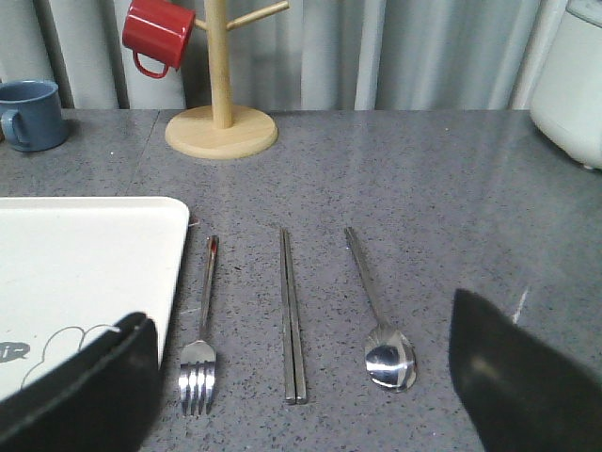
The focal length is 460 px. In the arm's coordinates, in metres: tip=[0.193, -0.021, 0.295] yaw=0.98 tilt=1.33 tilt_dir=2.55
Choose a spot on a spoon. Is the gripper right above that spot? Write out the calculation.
Spoon: pixel (389, 352)
Going straight down, the gripper lands: below the image
Gap right in the image ≈ 0.059 m
Gap up in the image ≈ 0.147 m
Image right, in the arm's axes = (cos(yaw), sin(yaw)) = (cos(0.98), sin(0.98)) = (0.557, 0.830)
Image up, in the arm's axes = (-sin(yaw), cos(yaw)) = (-0.830, 0.557)
Move = gap right × image right + gap up × image up = 0.059 × (0.557, 0.830) + 0.147 × (-0.830, 0.557) = (-0.089, 0.131) m
Target = tip + move = (0.193, -0.021) + (-0.089, 0.131) = (0.104, 0.110) m
Distance to move = √((-0.089)² + 0.131²) = 0.158 m
Lined up (within 0.02 m)? 0.158 ≥ 0.02, so no
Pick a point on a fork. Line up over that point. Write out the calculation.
Fork: pixel (198, 358)
Going straight down, the gripper lands: below the image
Gap right in the image ≈ -0.077 m
Gap up in the image ≈ 0.133 m
Image right, in the arm's axes = (cos(yaw), sin(yaw)) = (cos(0.98), sin(0.98)) = (0.557, 0.830)
Image up, in the arm's axes = (-sin(yaw), cos(yaw)) = (-0.830, 0.557)
Move = gap right × image right + gap up × image up = -0.077 × (0.557, 0.830) + 0.133 × (-0.830, 0.557) = (-0.153, 0.010) m
Target = tip + move = (0.193, -0.021) + (-0.153, 0.010) = (0.040, -0.011) m
Distance to move = √((-0.153)² + 0.010²) = 0.153 m
Lined up already (within 0.02 m)? 0.153 ≥ 0.02, so no
